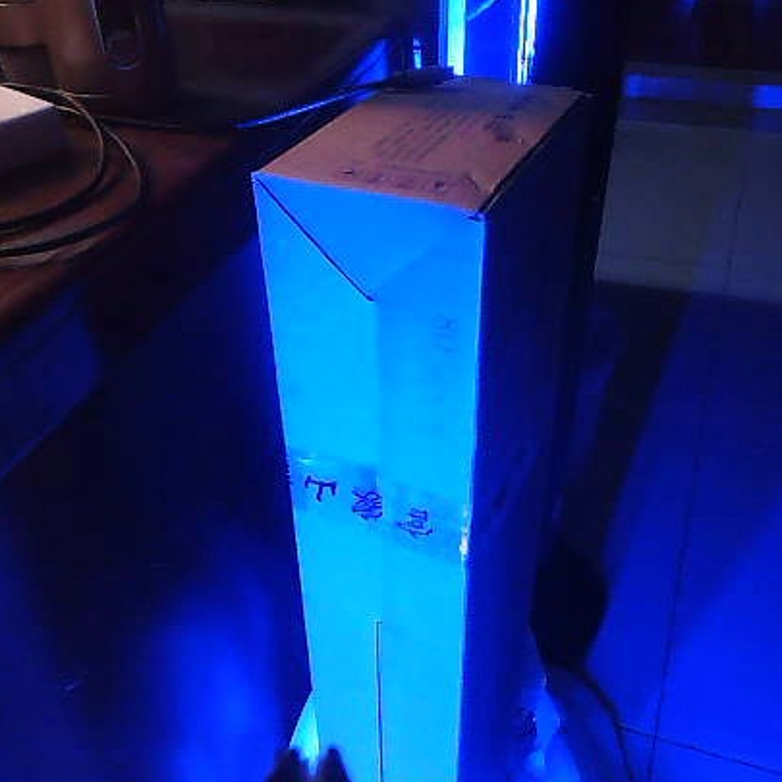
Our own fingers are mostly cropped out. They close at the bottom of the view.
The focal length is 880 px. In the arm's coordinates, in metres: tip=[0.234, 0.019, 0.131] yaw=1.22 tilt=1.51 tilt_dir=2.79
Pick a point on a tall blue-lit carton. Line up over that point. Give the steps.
Tall blue-lit carton: pixel (412, 446)
Spot straight below the gripper: below the image
Error right in the image ≈ 0.005 m
Error up in the image ≈ 0.304 m
Image right, in the arm's axes = (cos(yaw), sin(yaw)) = (cos(1.22), sin(1.22)) = (0.344, 0.939)
Image up, in the arm's axes = (-sin(yaw), cos(yaw)) = (-0.939, 0.344)
Move = error right × image right + error up × image up = 0.005 × (0.344, 0.939) + 0.304 × (-0.939, 0.344) = (-0.284, 0.109) m
Target = tip + move = (0.234, 0.019) + (-0.284, 0.109) = (-0.050, 0.128) m
Length of the move = √((-0.284)² + 0.109²) = 0.304 m
Lined up before moving (within 0.02 m)? 0.304 ≥ 0.02, so no
